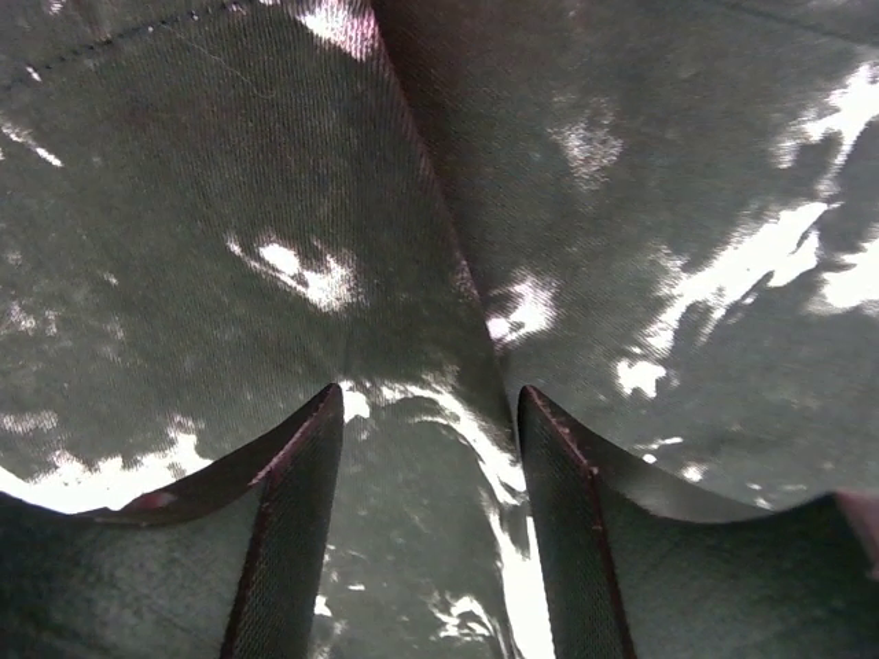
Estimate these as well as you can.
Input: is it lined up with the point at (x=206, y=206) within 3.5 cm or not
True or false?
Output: False.
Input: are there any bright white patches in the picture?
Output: yes, there are several bright white patches.
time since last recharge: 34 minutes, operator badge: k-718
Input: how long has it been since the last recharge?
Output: it's been 34 minutes since the last recharge.
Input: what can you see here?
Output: i can see a dark, shiny, finely ribbed surface with a long edge or fold running down it, and two dark gripper fingers.
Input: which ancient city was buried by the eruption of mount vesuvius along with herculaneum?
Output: pompeii
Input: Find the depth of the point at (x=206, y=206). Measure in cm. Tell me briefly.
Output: That's 12.8 cm.
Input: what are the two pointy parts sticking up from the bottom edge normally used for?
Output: gripping and picking things up
